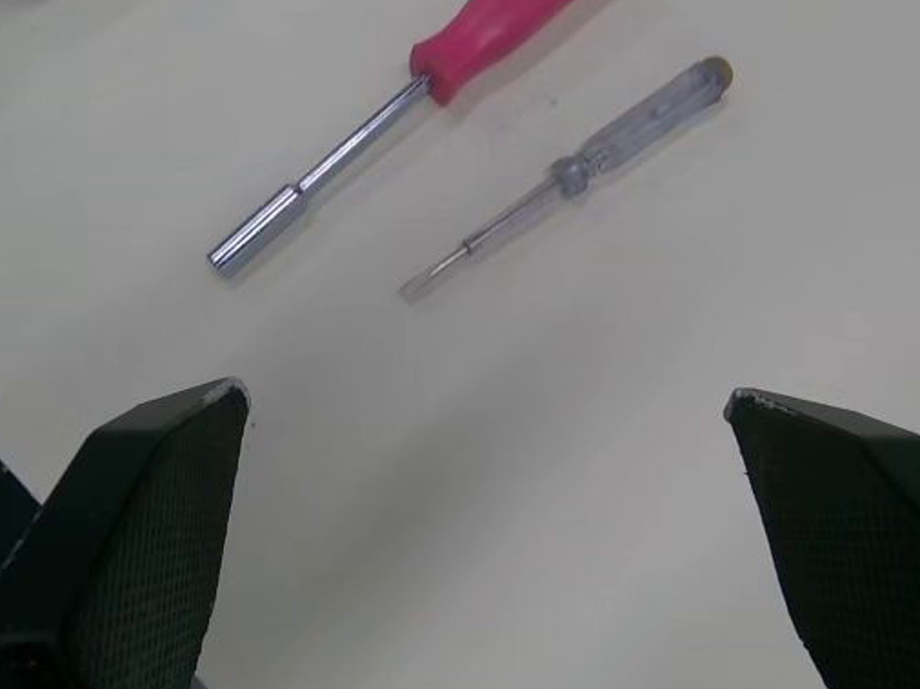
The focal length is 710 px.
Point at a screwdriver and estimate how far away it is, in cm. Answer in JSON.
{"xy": [702, 82], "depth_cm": 23.4}
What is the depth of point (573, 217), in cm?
23.1
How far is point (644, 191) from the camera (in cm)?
23.6
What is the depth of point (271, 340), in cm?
21.5
